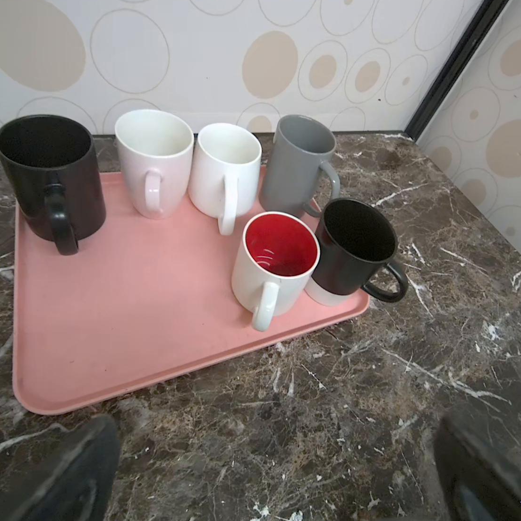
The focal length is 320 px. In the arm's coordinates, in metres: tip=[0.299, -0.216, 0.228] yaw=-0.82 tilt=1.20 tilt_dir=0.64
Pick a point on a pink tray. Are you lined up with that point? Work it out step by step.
Pink tray: pixel (129, 314)
Where the gripper would land if lowered straight down: (195, 507)
Error right in the picture ≈ -0.091 m
Error up in the picture ≈ 0.148 m
Picture right, in the arm's axes = (cos(yaw), sin(yaw)) = (cos(-0.82), sin(-0.82)) = (0.682, -0.731)
Picture up, in the arm's axes = (-sin(yaw), cos(yaw)) = (0.731, 0.682)
Move = error right * picture right + error up * picture up = -0.091 * (0.682, -0.731) + 0.148 * (0.731, 0.682) = (0.046, 0.167) m
Goal = tip + move = (0.299, -0.216) + (0.046, 0.167) = (0.345, -0.049) m
Distance to move = sqrt(0.046^2 + 0.167^2) = 0.173 m
Lined up (within 0.02 m)? 0.173 >= 0.02, so no
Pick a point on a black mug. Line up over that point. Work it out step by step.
Black mug: pixel (44, 145)
Where the gripper would land if lowered straight down: (195, 507)
Error right in the picture ≈ -0.208 m
Error up in the picture ≈ 0.277 m
Picture right, in the arm's axes = (cos(yaw), sin(yaw)) = (cos(-0.82), sin(-0.82)) = (0.682, -0.731)
Picture up, in the arm's axes = (-sin(yaw), cos(yaw)) = (0.731, 0.682)
Move = error right * picture right + error up * picture up = -0.208 * (0.682, -0.731) + 0.277 * (0.731, 0.682) = (0.061, 0.341) m
Goal = tip + move = (0.299, -0.216) + (0.061, 0.341) = (0.360, 0.125) m
Distance to move = sqrt(0.061^2 + 0.341^2) = 0.346 m
Lined up to begin with (within 0.02 m)? 0.346 >= 0.02, so no
